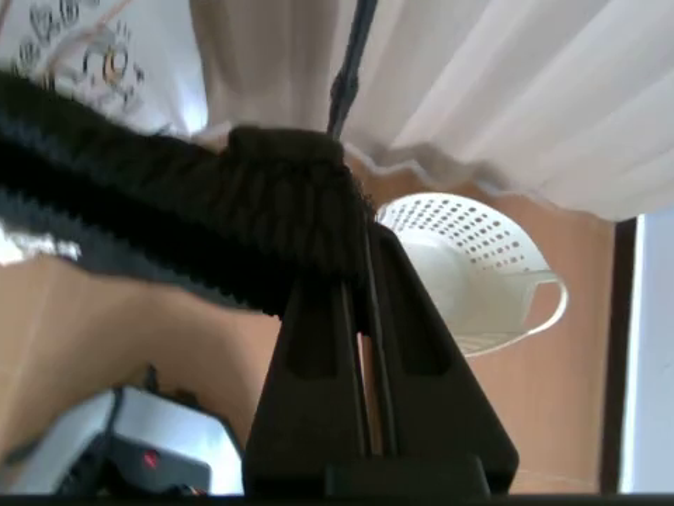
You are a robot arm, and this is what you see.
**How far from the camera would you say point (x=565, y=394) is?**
Depth: 136.3 cm.

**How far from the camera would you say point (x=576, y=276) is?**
Depth: 146.6 cm.

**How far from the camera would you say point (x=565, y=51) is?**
Depth: 79.0 cm.

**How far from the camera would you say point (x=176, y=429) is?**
Depth: 96.1 cm.

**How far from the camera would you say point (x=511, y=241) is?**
Depth: 113.9 cm.

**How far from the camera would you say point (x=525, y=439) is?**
Depth: 131.2 cm.

